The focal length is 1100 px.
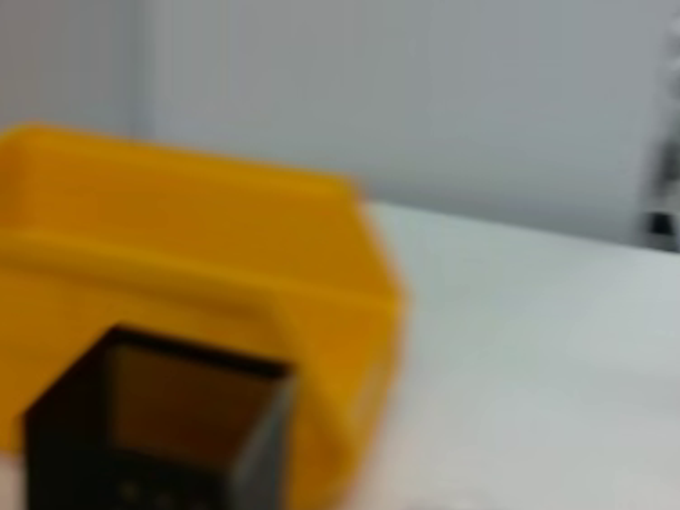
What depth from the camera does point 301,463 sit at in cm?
45.9

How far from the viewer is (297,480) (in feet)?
1.521

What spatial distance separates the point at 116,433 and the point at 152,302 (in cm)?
5.5

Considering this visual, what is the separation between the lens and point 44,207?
0.585 metres

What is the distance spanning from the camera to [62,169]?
0.576m

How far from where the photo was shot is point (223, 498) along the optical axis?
1.096 ft

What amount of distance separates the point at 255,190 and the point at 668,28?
16.04 inches

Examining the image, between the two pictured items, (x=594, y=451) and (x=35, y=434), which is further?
(x=594, y=451)

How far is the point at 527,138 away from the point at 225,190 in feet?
1.217

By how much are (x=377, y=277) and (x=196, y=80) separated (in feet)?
1.263

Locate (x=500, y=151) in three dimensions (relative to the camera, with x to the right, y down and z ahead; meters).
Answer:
(0.125, -0.082, 0.871)

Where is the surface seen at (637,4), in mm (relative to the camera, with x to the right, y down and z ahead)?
(215, -183, 815)

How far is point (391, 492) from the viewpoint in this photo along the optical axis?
0.516m

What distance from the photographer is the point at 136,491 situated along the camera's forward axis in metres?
0.341

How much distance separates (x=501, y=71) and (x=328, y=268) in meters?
0.344

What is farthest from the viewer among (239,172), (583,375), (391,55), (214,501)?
(391,55)

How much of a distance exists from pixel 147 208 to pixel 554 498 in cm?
24.5

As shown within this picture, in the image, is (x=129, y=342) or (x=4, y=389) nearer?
(x=129, y=342)

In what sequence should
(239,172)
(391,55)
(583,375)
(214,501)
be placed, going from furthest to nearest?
(391,55), (583,375), (239,172), (214,501)

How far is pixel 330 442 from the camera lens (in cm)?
44.7

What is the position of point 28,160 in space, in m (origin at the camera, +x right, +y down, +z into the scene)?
(-0.166, -0.051, 0.577)

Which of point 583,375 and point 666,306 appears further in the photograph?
point 666,306

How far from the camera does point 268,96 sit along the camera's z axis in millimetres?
882
